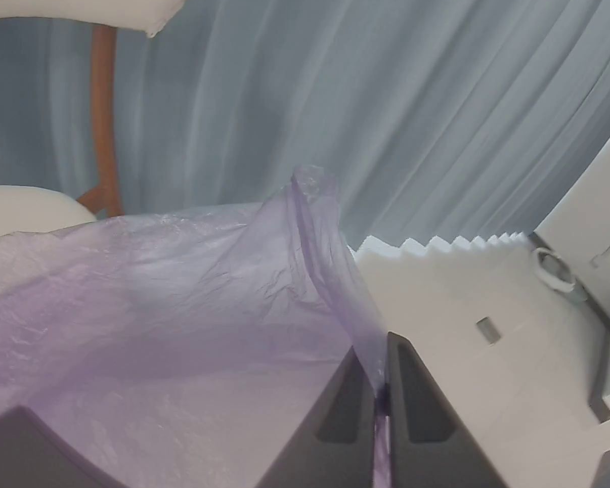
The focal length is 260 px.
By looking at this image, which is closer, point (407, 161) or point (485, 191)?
point (407, 161)

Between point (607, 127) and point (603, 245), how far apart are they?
926 mm

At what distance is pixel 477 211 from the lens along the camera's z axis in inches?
41.52

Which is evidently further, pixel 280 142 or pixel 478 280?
pixel 478 280

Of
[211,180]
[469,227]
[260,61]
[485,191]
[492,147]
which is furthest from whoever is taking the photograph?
[469,227]

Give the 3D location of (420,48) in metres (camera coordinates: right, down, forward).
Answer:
(0.225, -0.414, 0.421)

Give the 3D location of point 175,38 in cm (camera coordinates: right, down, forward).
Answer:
(-24.5, -33.1, 35.7)

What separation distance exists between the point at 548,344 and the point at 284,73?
157.4 cm

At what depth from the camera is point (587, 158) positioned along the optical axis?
41.40 inches

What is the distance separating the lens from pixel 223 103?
0.451 m

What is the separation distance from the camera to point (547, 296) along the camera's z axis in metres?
1.198

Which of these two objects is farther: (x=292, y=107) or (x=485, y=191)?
(x=485, y=191)

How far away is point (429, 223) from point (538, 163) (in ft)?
2.186

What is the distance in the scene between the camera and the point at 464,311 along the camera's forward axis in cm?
94.9

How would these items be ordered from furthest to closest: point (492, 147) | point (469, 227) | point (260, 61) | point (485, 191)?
point (469, 227), point (485, 191), point (492, 147), point (260, 61)

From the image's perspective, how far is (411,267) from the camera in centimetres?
104.7

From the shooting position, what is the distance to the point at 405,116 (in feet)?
1.981

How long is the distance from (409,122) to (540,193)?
124.9 centimetres

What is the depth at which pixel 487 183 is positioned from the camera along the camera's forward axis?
0.888m

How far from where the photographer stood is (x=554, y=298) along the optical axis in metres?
1.206

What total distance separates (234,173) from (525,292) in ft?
5.218

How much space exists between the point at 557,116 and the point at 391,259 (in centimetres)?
95.4

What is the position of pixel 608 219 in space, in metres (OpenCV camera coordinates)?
(2.198, -0.086, 1.098)
